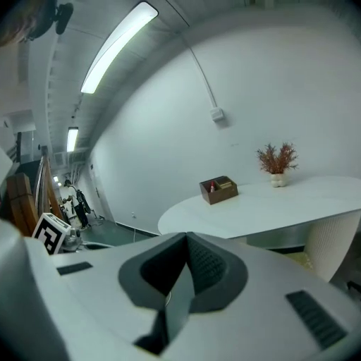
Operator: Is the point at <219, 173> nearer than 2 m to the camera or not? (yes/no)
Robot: yes
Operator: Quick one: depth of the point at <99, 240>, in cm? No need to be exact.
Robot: about 194 cm
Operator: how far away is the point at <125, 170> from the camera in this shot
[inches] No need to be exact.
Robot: about 66 in
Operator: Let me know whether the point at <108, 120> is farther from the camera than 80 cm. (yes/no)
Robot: yes
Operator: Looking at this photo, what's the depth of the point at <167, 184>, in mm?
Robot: about 1226 mm
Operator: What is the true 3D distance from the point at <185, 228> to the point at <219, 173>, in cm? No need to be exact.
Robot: about 59 cm
